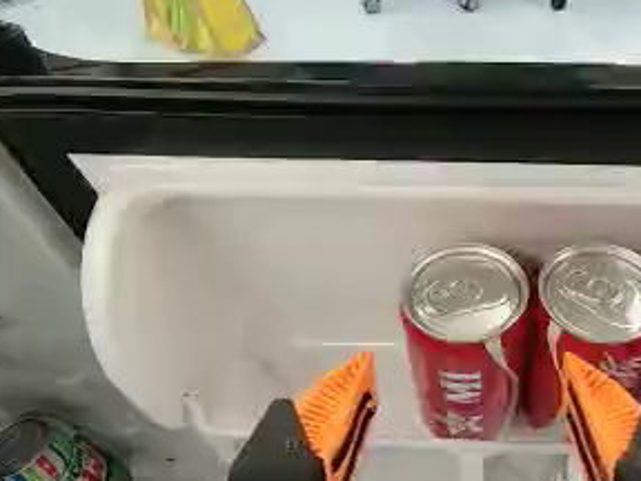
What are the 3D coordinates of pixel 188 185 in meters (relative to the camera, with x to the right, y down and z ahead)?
(-0.052, -0.022, 0.247)

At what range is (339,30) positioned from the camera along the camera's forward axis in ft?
7.10

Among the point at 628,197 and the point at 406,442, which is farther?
the point at 406,442

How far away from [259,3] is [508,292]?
8.107 feet

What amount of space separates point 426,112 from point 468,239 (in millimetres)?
63

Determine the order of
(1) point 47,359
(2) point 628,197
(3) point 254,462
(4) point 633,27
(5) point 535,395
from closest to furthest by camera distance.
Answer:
(3) point 254,462 < (2) point 628,197 < (5) point 535,395 < (1) point 47,359 < (4) point 633,27

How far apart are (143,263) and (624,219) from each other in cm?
20.6

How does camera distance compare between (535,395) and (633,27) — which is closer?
(535,395)

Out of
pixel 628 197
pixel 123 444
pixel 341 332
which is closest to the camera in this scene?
pixel 628 197

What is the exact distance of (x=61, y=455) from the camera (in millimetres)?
468

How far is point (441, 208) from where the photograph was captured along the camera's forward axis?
8.83 inches

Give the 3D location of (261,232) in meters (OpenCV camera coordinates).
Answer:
(-0.025, -0.003, 0.268)

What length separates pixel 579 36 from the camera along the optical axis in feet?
6.04

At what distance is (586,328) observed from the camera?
0.618ft

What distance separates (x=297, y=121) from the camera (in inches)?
8.62

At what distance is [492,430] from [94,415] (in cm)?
34.9

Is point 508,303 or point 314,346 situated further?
point 314,346

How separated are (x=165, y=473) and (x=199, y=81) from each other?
1.489ft

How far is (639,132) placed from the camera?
0.18 metres

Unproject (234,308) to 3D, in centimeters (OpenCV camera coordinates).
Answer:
(-4.3, 3.7, 30.8)

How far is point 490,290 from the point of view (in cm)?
21.3

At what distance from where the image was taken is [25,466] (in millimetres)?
453

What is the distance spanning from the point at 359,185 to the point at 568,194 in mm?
85
